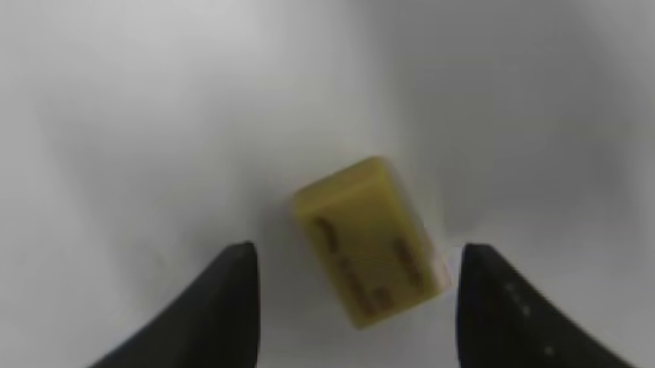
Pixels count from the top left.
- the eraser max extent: 34 mm.
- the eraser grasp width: 23 mm.
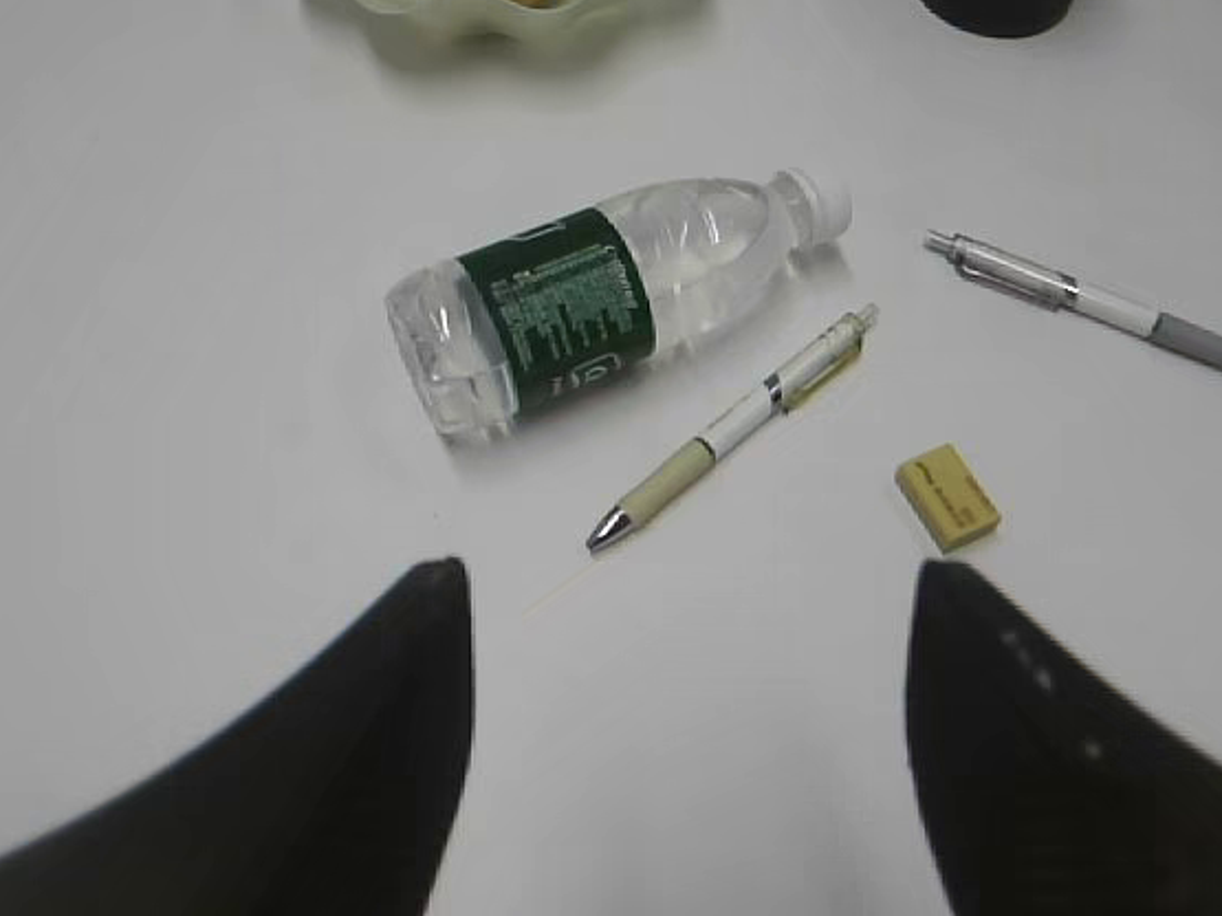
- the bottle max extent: 177 mm.
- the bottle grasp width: 57 mm.
